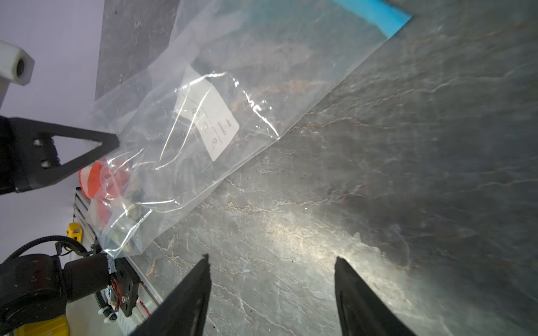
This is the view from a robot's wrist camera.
Is the bag at column 204, row 122 on the gripper's line, within 4cm? Answer yes or no. No.
How far must the end effector move forward until its tips are level with the bag at column 204, row 122, in centimeters? Round it. Digits only. 17
